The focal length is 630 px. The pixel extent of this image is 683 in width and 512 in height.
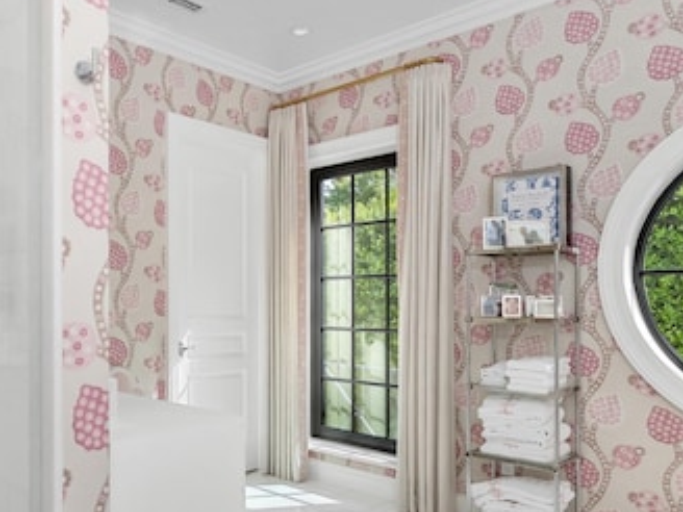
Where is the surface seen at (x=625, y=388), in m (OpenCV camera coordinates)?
(1.21, 0.60, 3.00)

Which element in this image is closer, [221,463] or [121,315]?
[221,463]

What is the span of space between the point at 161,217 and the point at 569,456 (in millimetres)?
2373

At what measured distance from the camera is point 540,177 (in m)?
3.18

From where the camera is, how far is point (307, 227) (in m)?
4.05

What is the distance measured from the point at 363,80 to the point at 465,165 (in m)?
0.82

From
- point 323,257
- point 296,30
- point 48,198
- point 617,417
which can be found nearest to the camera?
point 48,198

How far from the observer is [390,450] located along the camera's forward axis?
3.79m

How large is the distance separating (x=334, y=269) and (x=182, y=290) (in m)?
1.05

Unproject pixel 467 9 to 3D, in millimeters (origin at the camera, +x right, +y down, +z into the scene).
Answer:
(597, -1236, 3484)

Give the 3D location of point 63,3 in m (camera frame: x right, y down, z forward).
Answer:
(-0.65, -0.59, 1.41)

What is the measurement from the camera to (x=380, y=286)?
394 cm

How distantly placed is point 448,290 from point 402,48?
139 cm

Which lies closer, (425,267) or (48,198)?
(48,198)

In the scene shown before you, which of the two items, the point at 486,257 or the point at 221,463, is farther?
the point at 486,257

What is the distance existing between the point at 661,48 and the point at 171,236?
8.03ft

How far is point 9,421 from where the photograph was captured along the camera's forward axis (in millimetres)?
1322

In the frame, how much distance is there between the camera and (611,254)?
3040mm

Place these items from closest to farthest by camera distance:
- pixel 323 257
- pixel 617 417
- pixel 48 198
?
pixel 48 198 < pixel 617 417 < pixel 323 257

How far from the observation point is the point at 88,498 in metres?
1.36

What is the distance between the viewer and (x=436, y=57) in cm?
359

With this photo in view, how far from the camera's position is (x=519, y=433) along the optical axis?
9.68 ft

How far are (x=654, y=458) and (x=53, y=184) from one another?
8.92 feet
